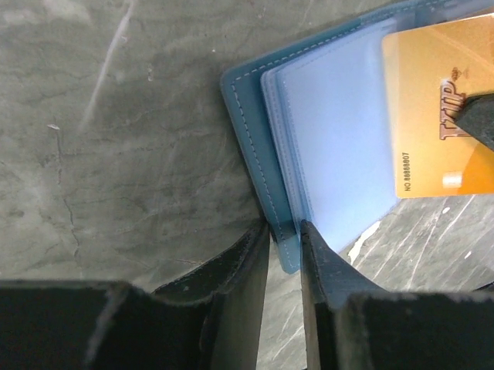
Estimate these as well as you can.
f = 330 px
If the left side of the image is trimmed away right up to the gripper, is the shiny gold VIP card seen at column 458, row 59 removed?
=> No.
From the camera's view, if a tape measure were pulled out from the shiny gold VIP card seen at column 458, row 59 to reach the gripper, which way would it extend, left or right?
=> Left.
